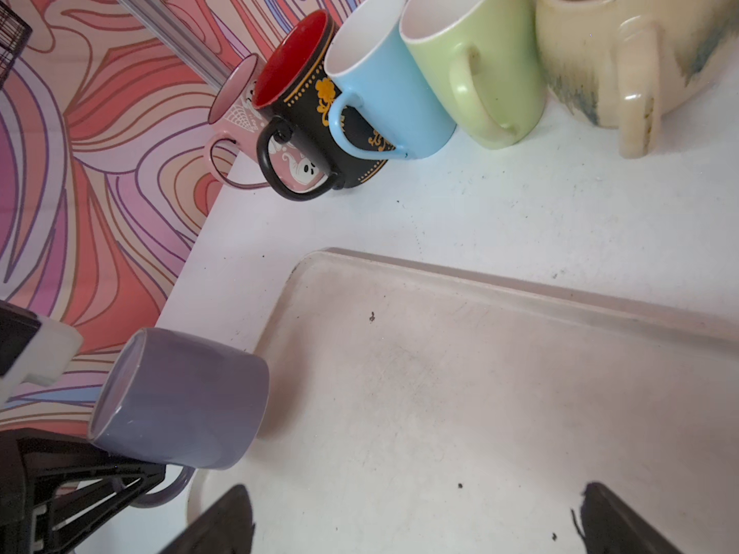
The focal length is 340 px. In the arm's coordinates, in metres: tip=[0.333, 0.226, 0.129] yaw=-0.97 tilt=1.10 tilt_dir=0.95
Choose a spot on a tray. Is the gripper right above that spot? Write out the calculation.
Tray: at (463, 393)
Spot straight below the gripper: (529, 508)
Offset right in the image ~ -0.030 m
Offset up in the image ~ 0.061 m
Image right, in the arm's axes = (cos(yaw), sin(yaw)) = (cos(-0.97), sin(-0.97)) = (0.565, -0.825)
Image up, in the arm's axes = (-sin(yaw), cos(yaw)) = (0.825, 0.565)
Move = offset right * image right + offset up * image up = -0.030 * (0.565, -0.825) + 0.061 * (0.825, 0.565) = (0.033, 0.059) m
Target = tip + move = (0.333, 0.226) + (0.033, 0.059) = (0.366, 0.285) m
Distance to move = sqrt(0.033**2 + 0.059**2) = 0.068 m
Lined up (within 0.02 m)? 0.068 >= 0.02, so no
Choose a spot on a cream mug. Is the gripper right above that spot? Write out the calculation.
Cream mug: at (631, 56)
Spot straight below the gripper: (529, 508)
Offset right in the image ~ 0.099 m
Offset up in the image ~ 0.162 m
Image right, in the arm's axes = (cos(yaw), sin(yaw)) = (cos(-0.97), sin(-0.97)) = (0.565, -0.825)
Image up, in the arm's axes = (-sin(yaw), cos(yaw)) = (0.825, 0.565)
Move = offset right * image right + offset up * image up = 0.099 * (0.565, -0.825) + 0.162 * (0.825, 0.565) = (0.190, 0.010) m
Target = tip + move = (0.333, 0.226) + (0.190, 0.010) = (0.523, 0.236) m
Distance to move = sqrt(0.190**2 + 0.010**2) = 0.190 m
Lined up (within 0.02 m)? 0.190 >= 0.02, so no
